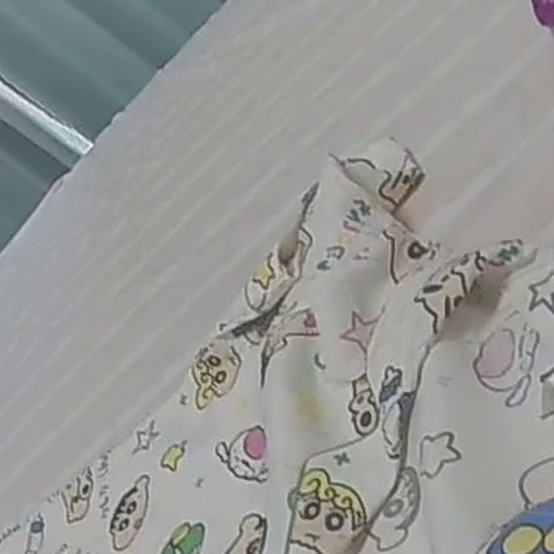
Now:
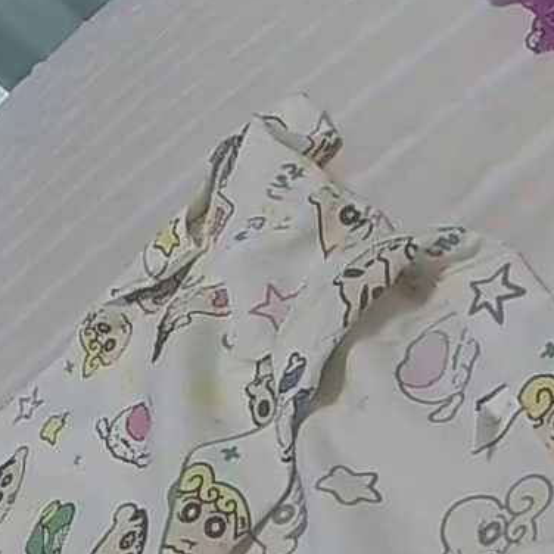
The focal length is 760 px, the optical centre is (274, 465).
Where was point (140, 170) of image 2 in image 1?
[233, 212]
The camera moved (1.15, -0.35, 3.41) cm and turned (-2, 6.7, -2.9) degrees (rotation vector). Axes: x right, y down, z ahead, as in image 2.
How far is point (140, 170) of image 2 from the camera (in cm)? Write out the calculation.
Same point in image 1: (233, 212)
Lens distortion: too large to triangulate
Estimated depth ≈ 60.6 cm
